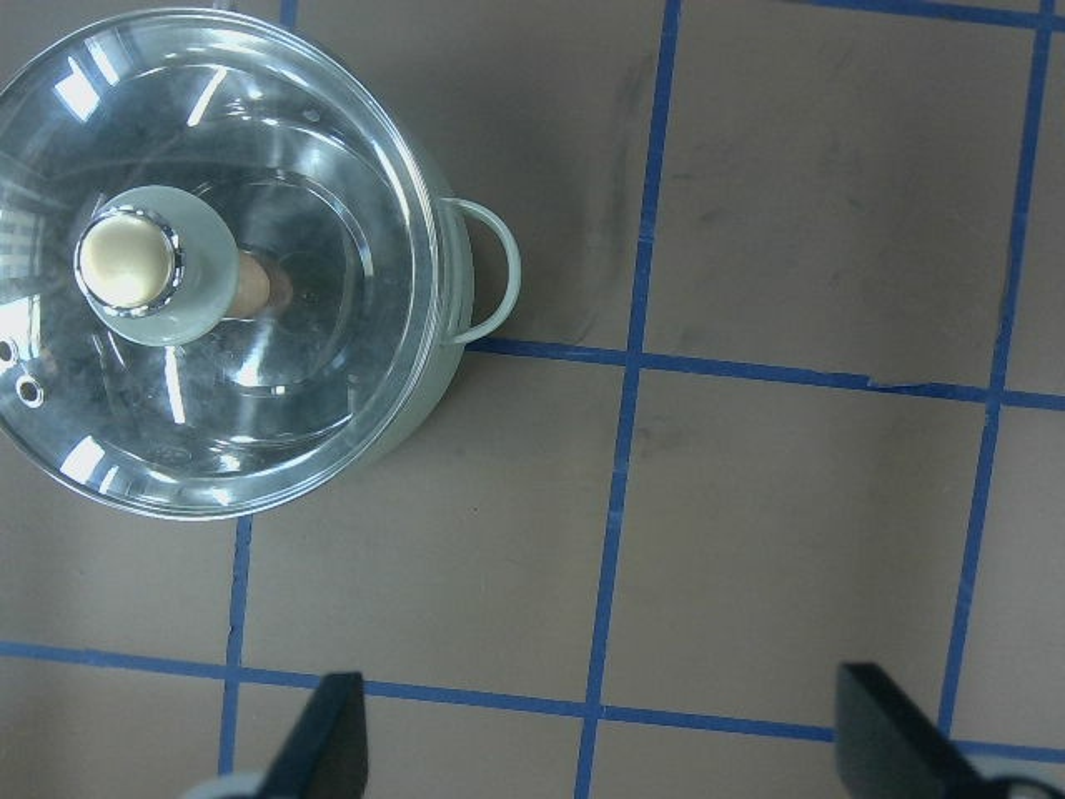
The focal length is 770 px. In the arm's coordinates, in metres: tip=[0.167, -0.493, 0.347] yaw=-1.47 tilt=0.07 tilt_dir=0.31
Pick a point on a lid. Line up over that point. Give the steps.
Lid: pixel (318, 232)
Spot straight below the gripper: (565, 476)
Error right in the picture ~ -0.144 m
Error up in the picture ~ 0.154 m
Picture right, in the arm's axes = (cos(yaw), sin(yaw)) = (cos(-1.47), sin(-1.47)) = (0.101, -0.995)
Picture up, in the arm's axes = (-sin(yaw), cos(yaw)) = (0.995, 0.101)
Move = error right * picture right + error up * picture up = -0.144 * (0.101, -0.995) + 0.154 * (0.995, 0.101) = (0.139, 0.159) m
New position = tip + move = (0.167, -0.493) + (0.139, 0.159) = (0.306, -0.334) m
Length of the move = sqrt(0.139**2 + 0.159**2) = 0.211 m
Lined up before the move (within 0.02 m)? 0.211 >= 0.02, so no
